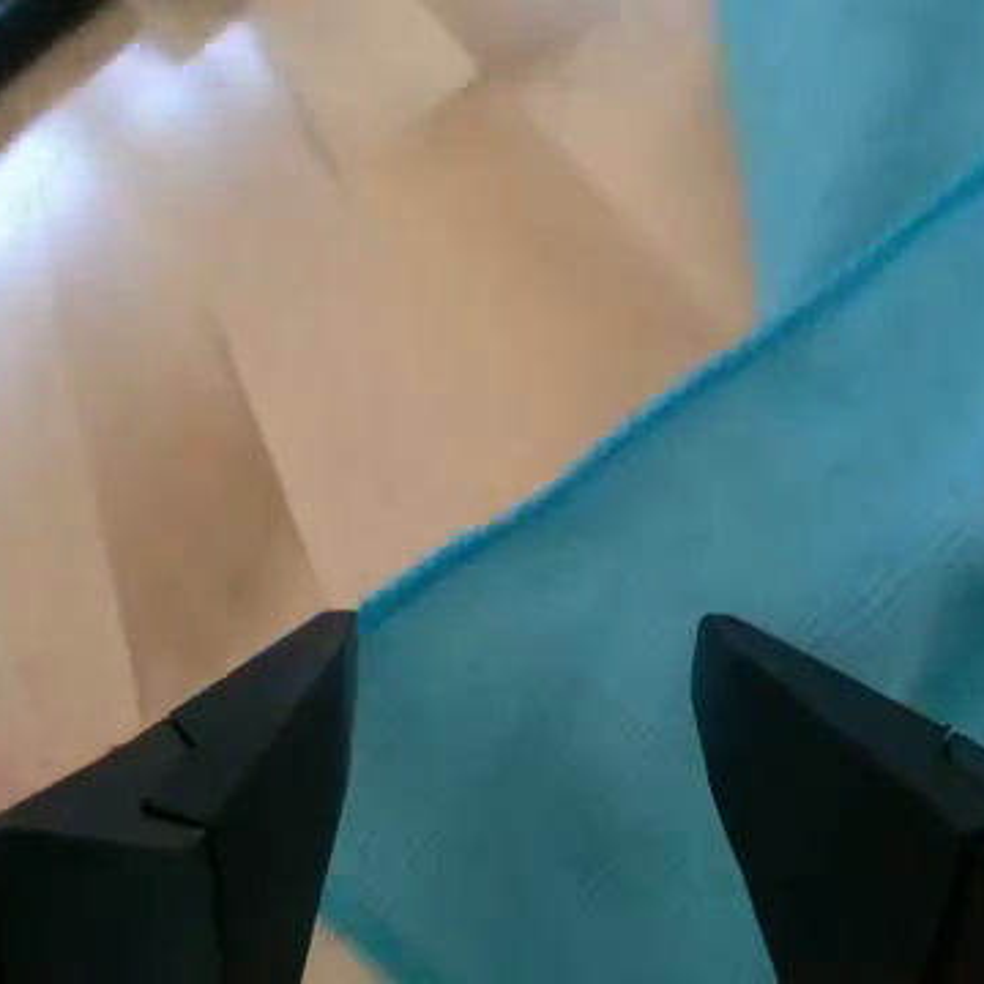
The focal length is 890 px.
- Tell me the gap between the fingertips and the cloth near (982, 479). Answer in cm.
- 7.4 cm
